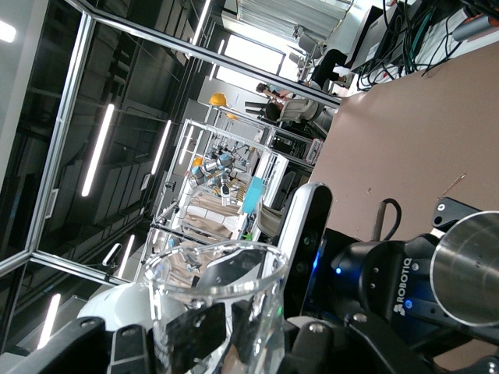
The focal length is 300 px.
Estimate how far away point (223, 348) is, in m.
0.09
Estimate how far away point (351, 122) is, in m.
1.11
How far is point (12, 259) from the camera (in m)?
1.37
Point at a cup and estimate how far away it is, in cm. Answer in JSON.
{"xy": [215, 292], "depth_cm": 9.3}
